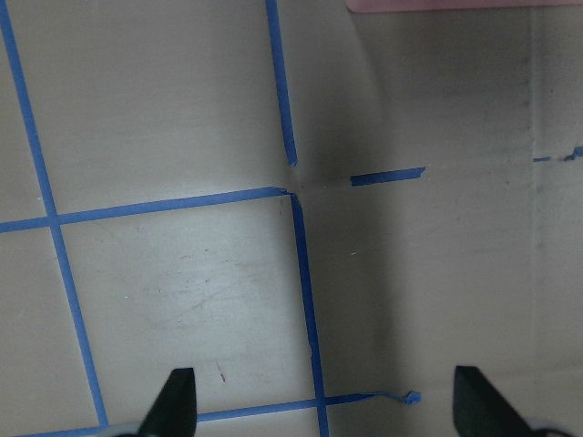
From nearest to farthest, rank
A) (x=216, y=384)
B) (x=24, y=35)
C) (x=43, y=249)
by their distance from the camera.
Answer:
1. (x=24, y=35)
2. (x=43, y=249)
3. (x=216, y=384)

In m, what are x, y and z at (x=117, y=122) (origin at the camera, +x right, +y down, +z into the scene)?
(-0.167, -0.093, 0.400)

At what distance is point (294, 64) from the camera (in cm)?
39.4

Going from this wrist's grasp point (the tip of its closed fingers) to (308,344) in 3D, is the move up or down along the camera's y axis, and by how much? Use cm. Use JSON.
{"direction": "down", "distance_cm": 7.7}

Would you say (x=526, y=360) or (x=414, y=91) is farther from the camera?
(x=526, y=360)

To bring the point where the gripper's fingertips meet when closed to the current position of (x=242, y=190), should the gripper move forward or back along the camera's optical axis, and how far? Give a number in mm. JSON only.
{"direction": "forward", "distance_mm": 257}

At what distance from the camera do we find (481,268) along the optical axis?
443 mm

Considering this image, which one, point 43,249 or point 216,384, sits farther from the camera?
point 216,384

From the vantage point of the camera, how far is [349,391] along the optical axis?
1.537 ft

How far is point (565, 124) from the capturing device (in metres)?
0.413

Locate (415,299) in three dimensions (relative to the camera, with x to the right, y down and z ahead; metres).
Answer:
(0.129, 0.084, 0.448)

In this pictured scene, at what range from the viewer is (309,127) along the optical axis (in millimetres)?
407

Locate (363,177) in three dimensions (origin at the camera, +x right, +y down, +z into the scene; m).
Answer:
(0.069, -0.042, 0.419)

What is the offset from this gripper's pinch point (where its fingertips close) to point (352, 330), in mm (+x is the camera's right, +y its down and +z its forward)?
(50, 60, 293)

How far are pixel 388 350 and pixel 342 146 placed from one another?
226mm

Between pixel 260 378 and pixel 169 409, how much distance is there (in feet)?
1.197

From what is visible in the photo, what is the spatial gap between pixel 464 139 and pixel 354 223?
134mm

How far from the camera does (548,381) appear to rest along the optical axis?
1.556 feet

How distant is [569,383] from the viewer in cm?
47.6

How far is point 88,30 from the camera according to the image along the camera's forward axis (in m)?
0.382

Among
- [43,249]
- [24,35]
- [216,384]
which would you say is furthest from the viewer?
[216,384]

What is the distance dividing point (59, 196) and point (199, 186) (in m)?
0.136

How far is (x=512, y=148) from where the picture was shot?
1.368ft

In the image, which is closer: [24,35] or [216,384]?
[24,35]

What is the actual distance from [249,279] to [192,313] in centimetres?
7.0

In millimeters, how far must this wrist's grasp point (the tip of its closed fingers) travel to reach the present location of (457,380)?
47

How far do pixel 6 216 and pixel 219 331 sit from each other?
0.241 meters
